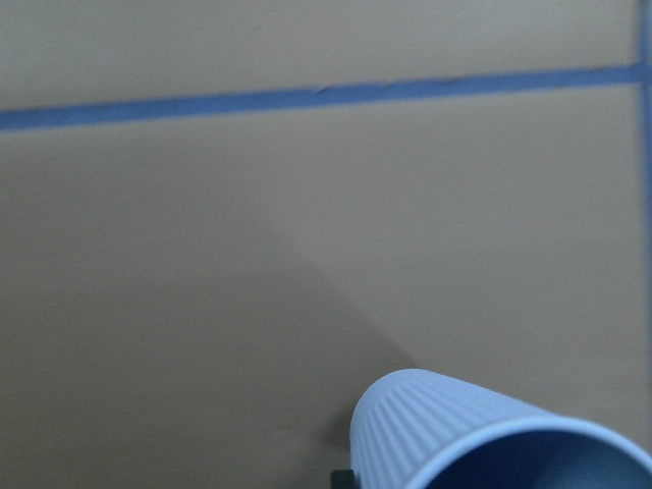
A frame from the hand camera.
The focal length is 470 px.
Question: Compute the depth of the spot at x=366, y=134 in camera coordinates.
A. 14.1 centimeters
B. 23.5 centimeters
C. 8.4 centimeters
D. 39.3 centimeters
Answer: B

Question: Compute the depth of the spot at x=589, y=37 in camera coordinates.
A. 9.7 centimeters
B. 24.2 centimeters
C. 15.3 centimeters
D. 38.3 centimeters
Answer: B

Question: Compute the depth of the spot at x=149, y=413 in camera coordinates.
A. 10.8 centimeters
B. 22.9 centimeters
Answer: B

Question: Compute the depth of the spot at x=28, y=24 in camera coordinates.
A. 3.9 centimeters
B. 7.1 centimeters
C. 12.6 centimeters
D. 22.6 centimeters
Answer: D

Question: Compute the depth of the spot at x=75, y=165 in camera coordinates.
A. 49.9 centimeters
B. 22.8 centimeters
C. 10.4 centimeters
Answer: B

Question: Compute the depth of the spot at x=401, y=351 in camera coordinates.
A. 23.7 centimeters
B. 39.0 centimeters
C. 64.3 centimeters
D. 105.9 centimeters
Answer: A

